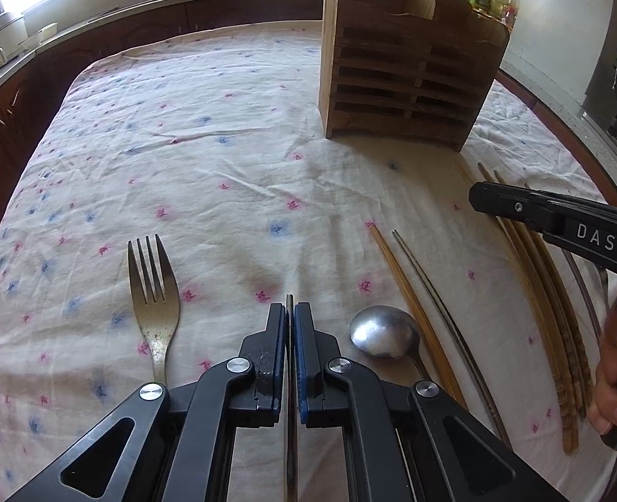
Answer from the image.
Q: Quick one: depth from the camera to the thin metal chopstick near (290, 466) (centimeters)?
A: Its depth is about 9.9 cm.
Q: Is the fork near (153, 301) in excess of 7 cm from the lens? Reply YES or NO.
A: YES
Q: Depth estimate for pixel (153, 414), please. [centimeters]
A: Its depth is about 4.9 cm.
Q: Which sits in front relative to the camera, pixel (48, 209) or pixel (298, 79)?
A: Closer: pixel (48, 209)
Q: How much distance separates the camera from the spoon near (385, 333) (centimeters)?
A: Approximately 13.3 cm.
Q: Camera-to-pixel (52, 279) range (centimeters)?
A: Approximately 12.8 cm.
